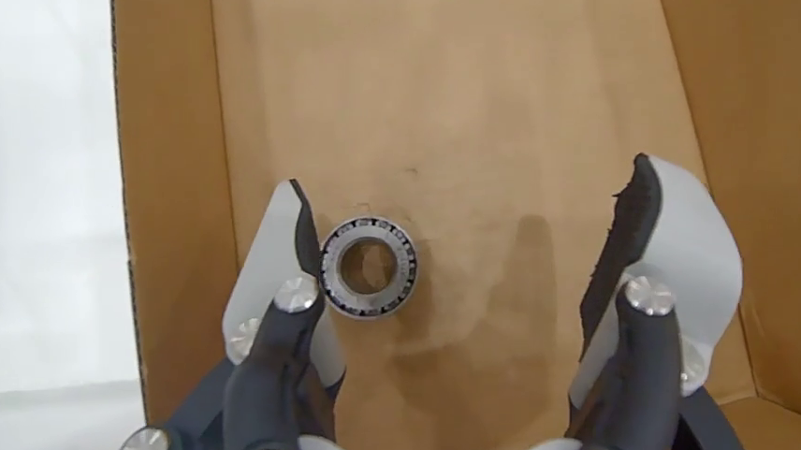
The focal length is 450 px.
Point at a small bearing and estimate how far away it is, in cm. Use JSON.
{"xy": [362, 230], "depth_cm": 16.6}
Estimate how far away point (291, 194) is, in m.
0.109
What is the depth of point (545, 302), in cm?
17.7
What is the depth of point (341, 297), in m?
0.163
